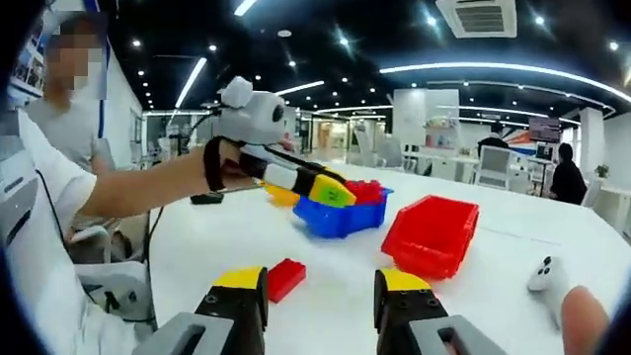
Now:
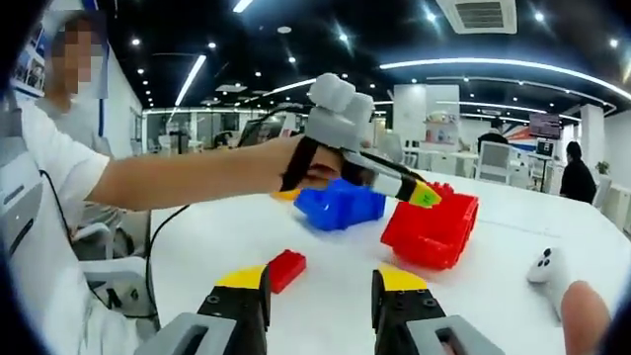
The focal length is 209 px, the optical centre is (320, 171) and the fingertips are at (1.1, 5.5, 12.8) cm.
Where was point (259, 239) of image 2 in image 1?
[258, 246]
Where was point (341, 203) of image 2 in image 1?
[341, 210]
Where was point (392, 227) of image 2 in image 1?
[392, 236]
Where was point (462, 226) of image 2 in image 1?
[463, 235]
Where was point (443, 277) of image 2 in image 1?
[444, 286]
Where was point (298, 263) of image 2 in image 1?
[298, 272]
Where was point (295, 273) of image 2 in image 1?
[295, 282]
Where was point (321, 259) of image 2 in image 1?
[321, 268]
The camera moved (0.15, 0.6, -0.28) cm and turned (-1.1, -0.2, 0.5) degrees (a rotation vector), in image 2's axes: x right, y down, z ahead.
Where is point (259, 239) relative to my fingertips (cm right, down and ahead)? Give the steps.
Match in image 1: (258, 246)
Lens distortion: small
Without the rotation = (258, 246) rotated by (1.1, 0.2, -0.5) degrees = (260, 242)
Shift in y = 242 - 239 = 3 px, too small to triangulate
Estimated depth ≈ 32.5 cm
Right of the camera ≈ -10.2 cm
Down from the camera ≈ 11.3 cm
Offset = (right, down, depth) - fingertips = (-10.2, 11.3, 32.5) - (1.1, 5.5, 12.8) = (-11.3, 5.8, 19.7) cm
If I closed now, would that point be between the fingertips? no
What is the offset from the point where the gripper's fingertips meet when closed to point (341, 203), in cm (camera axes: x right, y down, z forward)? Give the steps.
Match in image 1: (341, 210)
Lens distortion: small
Without the rotation = (341, 210) rotated by (1.1, 0.2, -0.5) degrees = (342, 206)
Shift in y = 206 - 203 = 3 px, too small to triangulate
Estimated depth ≈ 35.2 cm
Right of the camera = (x - centre x) × depth / focal length = (341 - 320) × 35.2 / 209 = 3.5 cm
Down from the camera = (y - centre y) × depth / focal length = (203 - 171) × 35.2 / 209 = 5.4 cm
Offset = (right, down, depth) - fingertips = (3.5, 5.4, 35.2) - (1.1, 5.5, 12.8) = (2.4, -0.1, 22.4) cm
If I closed now, would that point be between the fingertips? no
